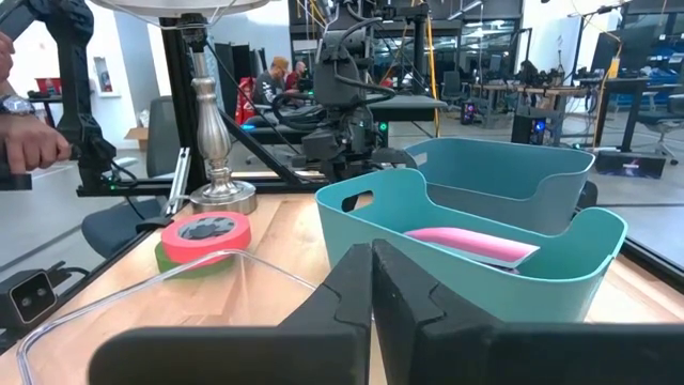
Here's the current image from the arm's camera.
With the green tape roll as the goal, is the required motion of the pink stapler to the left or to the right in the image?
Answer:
Left.
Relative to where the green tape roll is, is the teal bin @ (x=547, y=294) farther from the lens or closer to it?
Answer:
Closer.
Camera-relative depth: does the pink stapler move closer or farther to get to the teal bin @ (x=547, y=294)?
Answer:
Closer.
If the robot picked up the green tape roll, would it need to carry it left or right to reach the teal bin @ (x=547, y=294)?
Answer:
Right.
